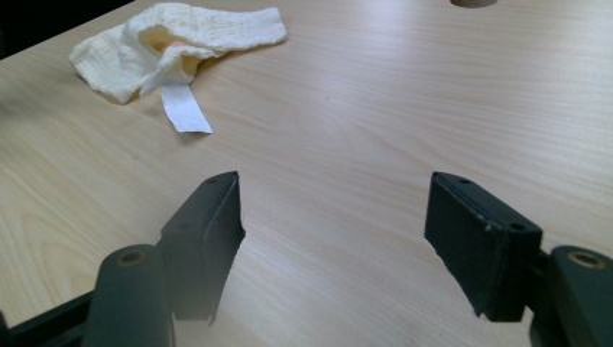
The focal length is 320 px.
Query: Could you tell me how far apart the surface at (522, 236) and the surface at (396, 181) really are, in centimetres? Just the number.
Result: 12.9
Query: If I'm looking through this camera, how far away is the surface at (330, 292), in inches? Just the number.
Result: 6.0
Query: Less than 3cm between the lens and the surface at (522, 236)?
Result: No.
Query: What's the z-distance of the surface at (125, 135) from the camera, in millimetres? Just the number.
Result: 272
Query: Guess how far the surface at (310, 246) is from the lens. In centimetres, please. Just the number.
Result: 17.1
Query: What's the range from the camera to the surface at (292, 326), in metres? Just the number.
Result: 0.143
